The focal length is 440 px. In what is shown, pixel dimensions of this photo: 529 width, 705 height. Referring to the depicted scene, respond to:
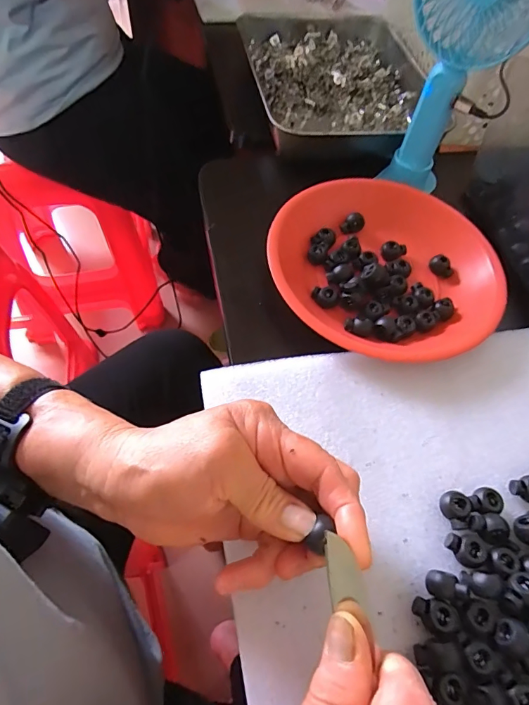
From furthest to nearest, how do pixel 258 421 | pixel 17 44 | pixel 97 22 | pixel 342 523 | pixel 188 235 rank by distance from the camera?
pixel 188 235 → pixel 97 22 → pixel 17 44 → pixel 258 421 → pixel 342 523

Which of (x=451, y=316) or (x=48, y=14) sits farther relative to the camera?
(x=48, y=14)

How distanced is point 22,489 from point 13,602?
6.6cm

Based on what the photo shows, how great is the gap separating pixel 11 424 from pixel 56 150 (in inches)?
25.08

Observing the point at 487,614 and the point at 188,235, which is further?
the point at 188,235

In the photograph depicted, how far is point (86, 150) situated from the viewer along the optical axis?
721 millimetres

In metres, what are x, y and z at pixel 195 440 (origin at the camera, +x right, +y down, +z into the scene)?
(-0.034, 0.042, 0.211)

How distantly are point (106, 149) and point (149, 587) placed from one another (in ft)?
2.461

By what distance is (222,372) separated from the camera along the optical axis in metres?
0.311

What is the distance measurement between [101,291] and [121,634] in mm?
885

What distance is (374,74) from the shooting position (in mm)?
537

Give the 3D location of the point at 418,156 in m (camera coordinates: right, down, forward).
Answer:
(0.146, -0.186, 0.412)

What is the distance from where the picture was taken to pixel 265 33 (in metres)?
0.544

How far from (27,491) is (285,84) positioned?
1.630ft

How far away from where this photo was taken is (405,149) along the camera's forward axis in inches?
16.25

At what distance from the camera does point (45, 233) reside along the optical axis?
130.9cm

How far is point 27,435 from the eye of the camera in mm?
247

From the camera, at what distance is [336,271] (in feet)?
1.189

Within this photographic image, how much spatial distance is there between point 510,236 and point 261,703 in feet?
1.321

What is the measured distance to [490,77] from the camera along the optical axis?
41.8 centimetres

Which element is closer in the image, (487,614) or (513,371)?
(487,614)

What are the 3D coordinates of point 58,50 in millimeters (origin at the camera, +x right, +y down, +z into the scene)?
(-309, -452, 652)

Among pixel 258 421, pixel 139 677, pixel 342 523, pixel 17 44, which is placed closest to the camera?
pixel 342 523
